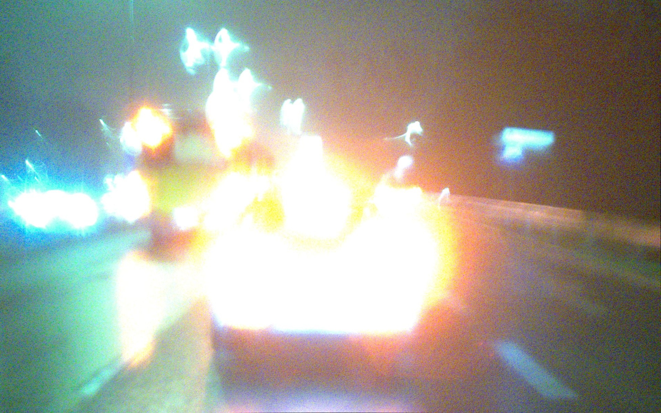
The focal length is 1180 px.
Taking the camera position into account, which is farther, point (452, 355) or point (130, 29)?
point (130, 29)

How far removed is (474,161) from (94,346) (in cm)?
2976

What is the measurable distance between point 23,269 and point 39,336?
8.28 meters

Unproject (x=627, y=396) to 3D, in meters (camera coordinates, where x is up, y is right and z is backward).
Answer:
(-1.42, 2.19, -8.64)

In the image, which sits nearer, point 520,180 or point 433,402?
point 433,402

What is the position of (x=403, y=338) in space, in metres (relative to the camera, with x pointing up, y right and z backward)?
(-1.04, 0.58, -9.04)

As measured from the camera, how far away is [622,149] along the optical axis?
39.3 m

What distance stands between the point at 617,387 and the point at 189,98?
35.2m

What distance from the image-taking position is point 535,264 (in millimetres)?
39778

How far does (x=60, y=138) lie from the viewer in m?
42.2

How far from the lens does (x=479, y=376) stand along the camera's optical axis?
9459 mm

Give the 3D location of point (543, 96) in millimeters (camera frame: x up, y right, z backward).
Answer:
(3526, 7212, -39540)

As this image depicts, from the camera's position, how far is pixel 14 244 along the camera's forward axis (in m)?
24.0

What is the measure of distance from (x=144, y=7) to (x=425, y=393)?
1386 inches

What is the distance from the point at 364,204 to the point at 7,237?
55.1 feet

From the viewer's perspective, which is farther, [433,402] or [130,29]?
[130,29]

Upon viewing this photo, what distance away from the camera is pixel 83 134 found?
4236 cm

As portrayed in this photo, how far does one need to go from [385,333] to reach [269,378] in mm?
988

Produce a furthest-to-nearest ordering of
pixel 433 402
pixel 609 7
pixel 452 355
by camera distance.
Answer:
pixel 609 7 > pixel 452 355 > pixel 433 402

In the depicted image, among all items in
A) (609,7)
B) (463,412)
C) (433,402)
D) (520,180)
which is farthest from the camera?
(520,180)

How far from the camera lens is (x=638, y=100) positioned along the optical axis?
4417 centimetres

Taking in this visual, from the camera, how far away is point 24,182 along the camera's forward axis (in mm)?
36254

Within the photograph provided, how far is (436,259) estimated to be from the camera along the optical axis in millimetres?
9102
